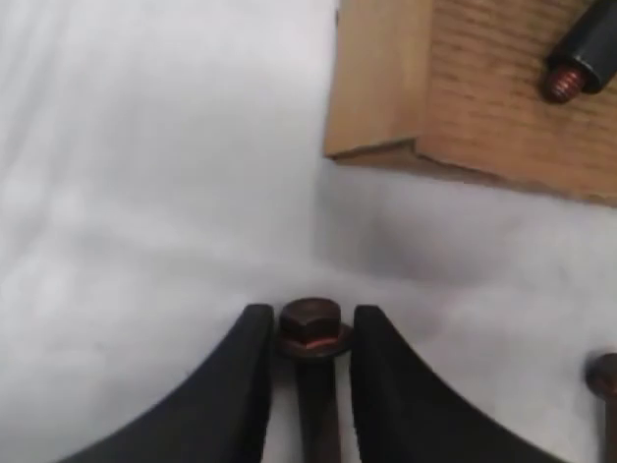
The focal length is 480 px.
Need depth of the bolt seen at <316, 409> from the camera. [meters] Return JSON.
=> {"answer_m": 0.118}
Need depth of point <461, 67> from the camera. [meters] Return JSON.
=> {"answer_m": 0.133}
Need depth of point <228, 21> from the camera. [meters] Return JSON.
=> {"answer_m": 0.114}
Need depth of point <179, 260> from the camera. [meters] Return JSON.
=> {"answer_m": 0.116}
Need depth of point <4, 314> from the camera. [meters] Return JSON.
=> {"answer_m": 0.106}
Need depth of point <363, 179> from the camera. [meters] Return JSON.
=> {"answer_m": 0.128}
